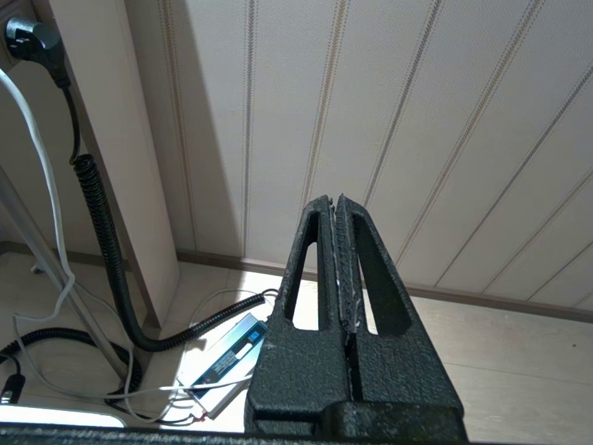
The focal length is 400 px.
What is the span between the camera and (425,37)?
52.9cm

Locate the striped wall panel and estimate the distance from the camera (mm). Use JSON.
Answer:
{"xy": [487, 123], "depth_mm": 605}

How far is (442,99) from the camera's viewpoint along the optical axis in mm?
593

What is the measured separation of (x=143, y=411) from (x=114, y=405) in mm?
63

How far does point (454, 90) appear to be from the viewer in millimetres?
577

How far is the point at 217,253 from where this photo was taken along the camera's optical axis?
1.032 meters

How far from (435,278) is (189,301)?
0.605 meters

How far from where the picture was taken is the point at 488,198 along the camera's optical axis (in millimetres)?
722

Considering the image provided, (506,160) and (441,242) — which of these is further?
(441,242)

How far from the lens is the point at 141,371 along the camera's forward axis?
33.13 inches

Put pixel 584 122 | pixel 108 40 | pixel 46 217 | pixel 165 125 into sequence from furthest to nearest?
pixel 46 217 > pixel 165 125 > pixel 584 122 > pixel 108 40

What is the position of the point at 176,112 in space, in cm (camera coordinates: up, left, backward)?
(19.5, 21.3, -70.2)

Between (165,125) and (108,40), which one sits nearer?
(108,40)

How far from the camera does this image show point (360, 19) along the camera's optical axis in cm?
52.9

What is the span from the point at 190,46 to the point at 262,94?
5.12 inches

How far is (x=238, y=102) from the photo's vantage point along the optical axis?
66.7 cm

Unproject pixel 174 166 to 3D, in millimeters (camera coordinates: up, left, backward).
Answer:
(114, 249, -806)

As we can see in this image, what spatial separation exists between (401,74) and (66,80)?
43.2 cm
